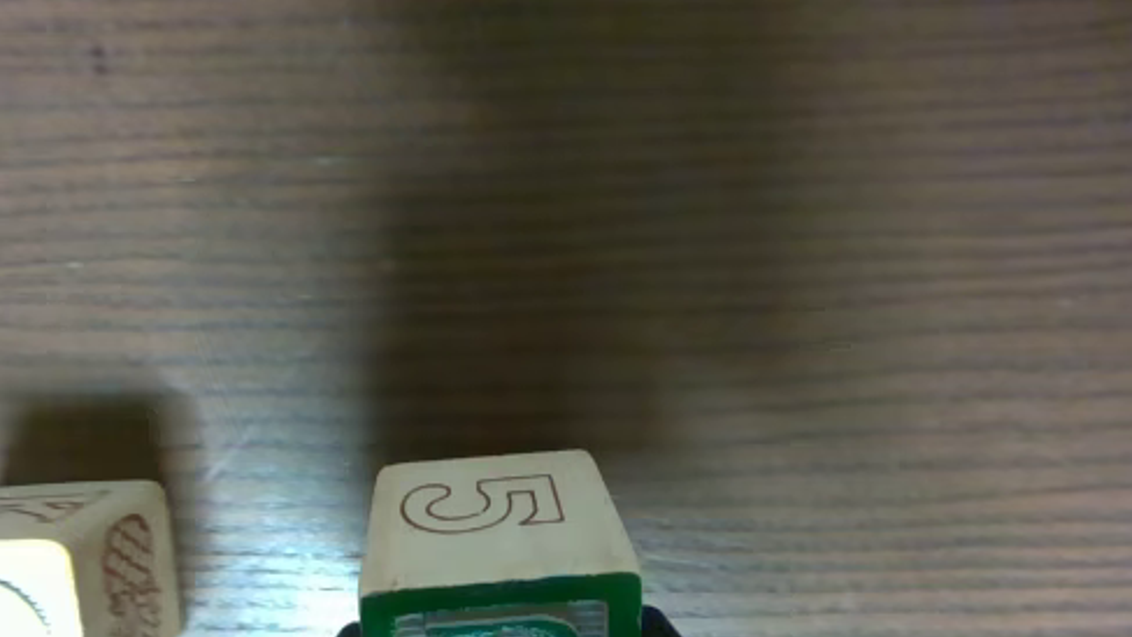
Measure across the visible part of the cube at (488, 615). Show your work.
True span ≈ 2.8 cm
Edges: (364, 629), (639, 600)
Span in the image = √((639 - 364)² + (629 - 600)²) = 277 px
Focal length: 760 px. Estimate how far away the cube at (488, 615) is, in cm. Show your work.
Depth = focal length × true span / span in the image = 760 × 2.8 / 277 = 7.7 cm
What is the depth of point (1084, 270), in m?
0.117
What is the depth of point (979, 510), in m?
0.123
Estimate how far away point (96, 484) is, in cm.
12.1
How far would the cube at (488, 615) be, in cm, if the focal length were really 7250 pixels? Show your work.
Depth = focal length × true span / span in the image = 7250 × 2.8 / 277 = 73.3 cm
